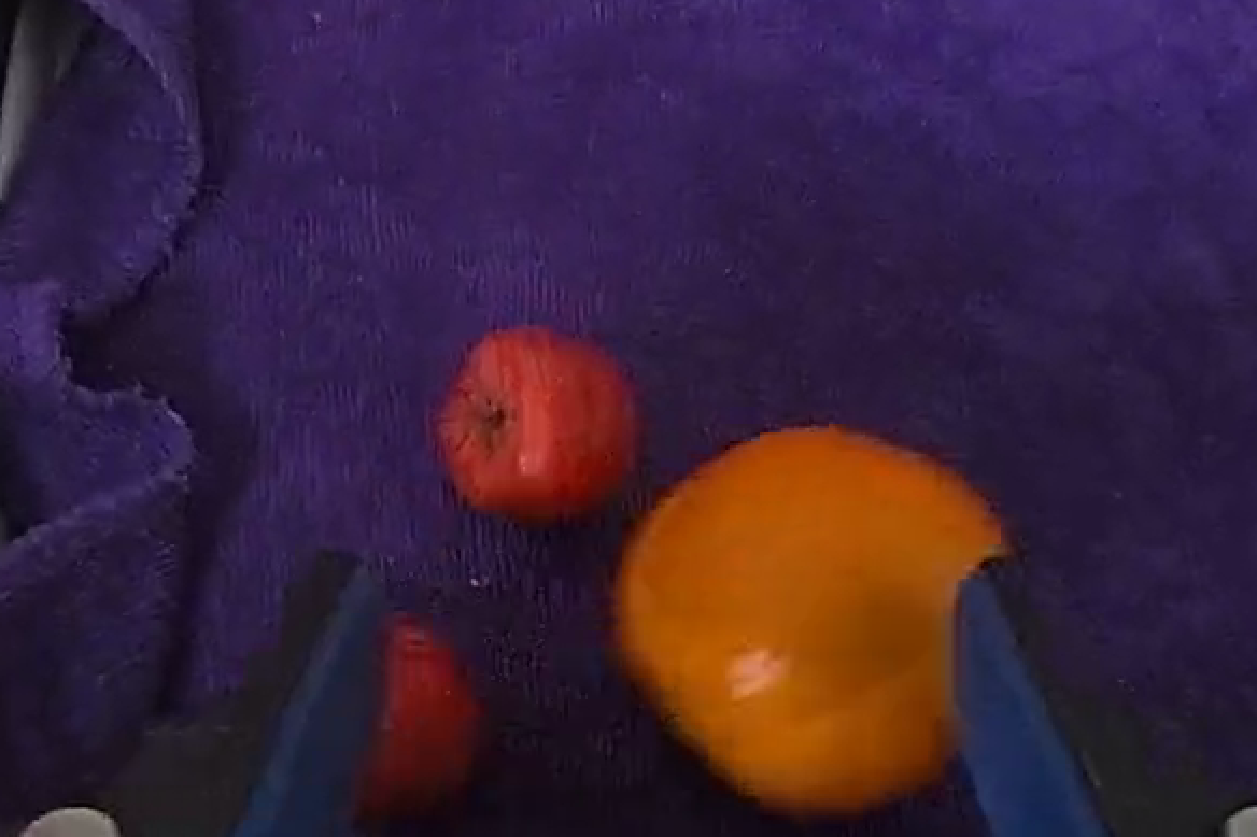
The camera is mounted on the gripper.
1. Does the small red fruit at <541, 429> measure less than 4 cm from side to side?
Yes
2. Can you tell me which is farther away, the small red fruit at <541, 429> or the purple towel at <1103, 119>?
The purple towel
